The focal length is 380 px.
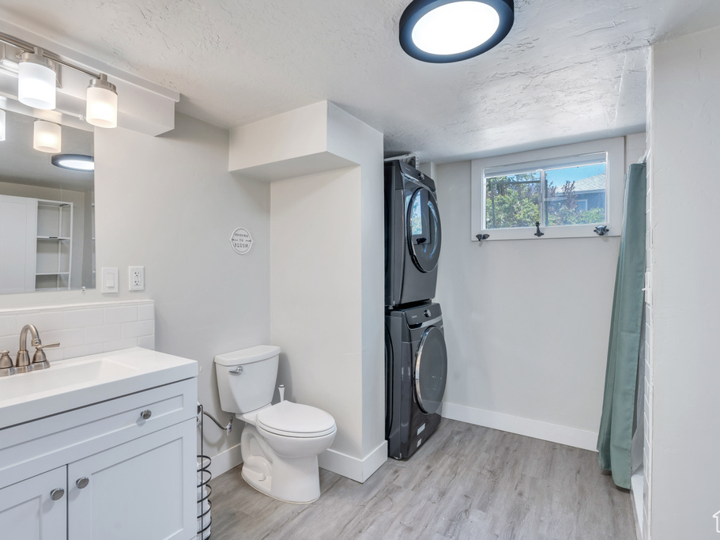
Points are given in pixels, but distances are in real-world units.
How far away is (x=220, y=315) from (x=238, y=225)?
59cm

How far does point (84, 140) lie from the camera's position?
1.74 metres

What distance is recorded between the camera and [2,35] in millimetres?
1297

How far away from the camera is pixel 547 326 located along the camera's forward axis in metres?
2.94

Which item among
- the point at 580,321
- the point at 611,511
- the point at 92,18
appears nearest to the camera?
the point at 92,18

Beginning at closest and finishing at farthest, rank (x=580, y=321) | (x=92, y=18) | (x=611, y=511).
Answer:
1. (x=92, y=18)
2. (x=611, y=511)
3. (x=580, y=321)

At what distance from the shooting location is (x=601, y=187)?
2.79 meters

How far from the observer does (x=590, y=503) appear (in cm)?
215

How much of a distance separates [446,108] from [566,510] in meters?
2.28

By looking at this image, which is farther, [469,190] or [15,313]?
[469,190]

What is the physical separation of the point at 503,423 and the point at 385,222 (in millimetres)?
1889

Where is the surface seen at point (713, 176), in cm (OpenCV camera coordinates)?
(125, -33, 141)

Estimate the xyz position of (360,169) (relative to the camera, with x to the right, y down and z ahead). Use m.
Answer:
(0.00, -0.61, 2.30)

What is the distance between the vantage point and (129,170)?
1884 millimetres

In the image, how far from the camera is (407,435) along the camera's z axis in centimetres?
256

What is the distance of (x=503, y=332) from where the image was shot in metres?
3.10

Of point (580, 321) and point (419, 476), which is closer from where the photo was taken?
point (419, 476)

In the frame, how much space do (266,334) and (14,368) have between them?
142cm

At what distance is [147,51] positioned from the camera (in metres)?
1.52

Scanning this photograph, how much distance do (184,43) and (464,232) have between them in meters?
2.45

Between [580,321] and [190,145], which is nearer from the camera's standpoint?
[190,145]

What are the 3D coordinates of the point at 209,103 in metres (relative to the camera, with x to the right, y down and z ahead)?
(-0.81, -0.90, 2.02)

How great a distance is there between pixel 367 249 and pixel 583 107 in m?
1.46
